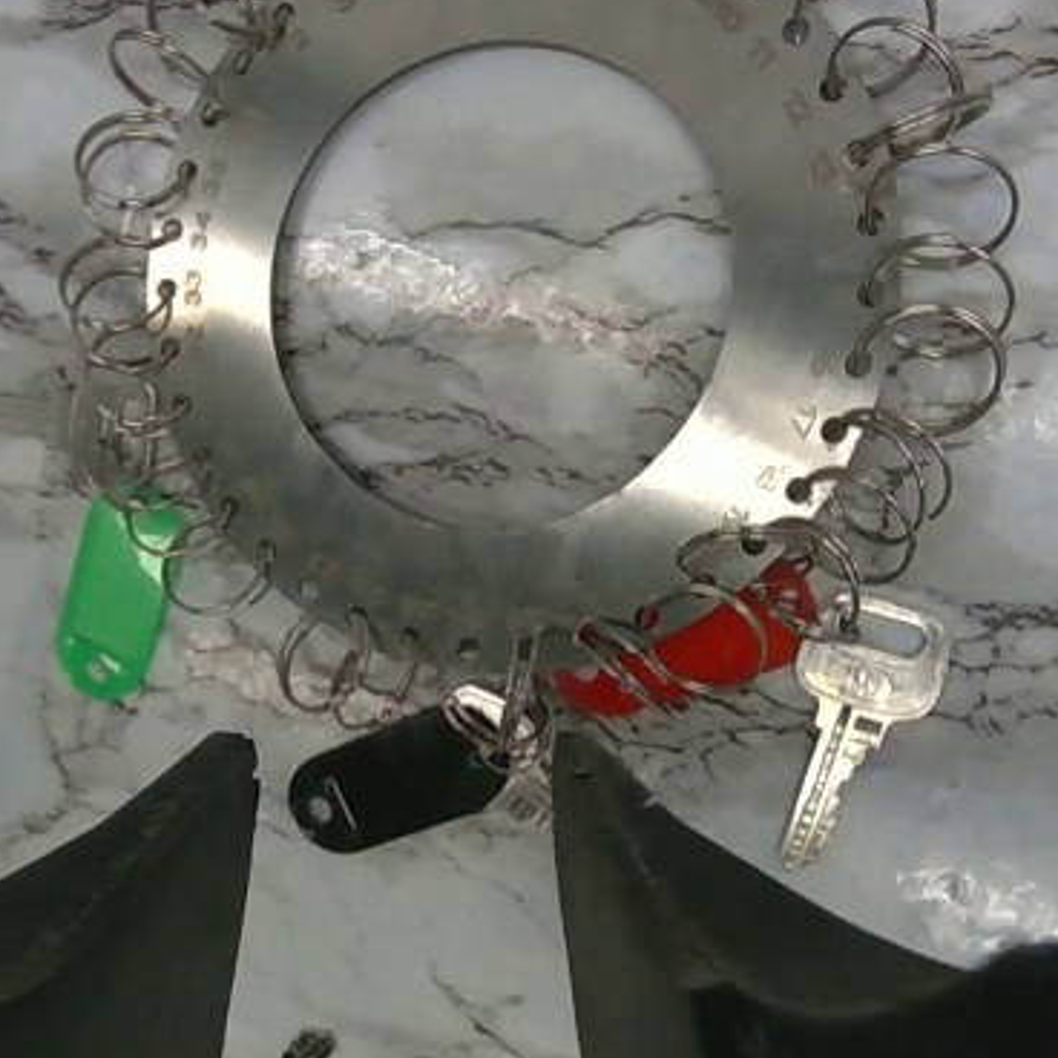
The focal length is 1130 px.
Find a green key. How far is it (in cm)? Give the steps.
Location: (107, 619)
Opposite edges: (92, 696), (143, 498)
Size in the image = √((143 − 92)² + (696 − 498)²) = 204 px
Real size ≈ 4.6 cm
Distance = focal length × real size ÷ size in the image = 1130 × 4.6 ÷ 204 = 25.5 cm
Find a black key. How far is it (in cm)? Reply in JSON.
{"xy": [392, 777], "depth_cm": 22.4}
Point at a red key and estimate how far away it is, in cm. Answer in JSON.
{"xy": [682, 648], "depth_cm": 20.2}
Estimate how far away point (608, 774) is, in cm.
12.3
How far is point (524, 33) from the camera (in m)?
0.198
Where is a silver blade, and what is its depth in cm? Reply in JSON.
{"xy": [835, 720], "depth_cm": 20.1}
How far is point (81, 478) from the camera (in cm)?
24.1
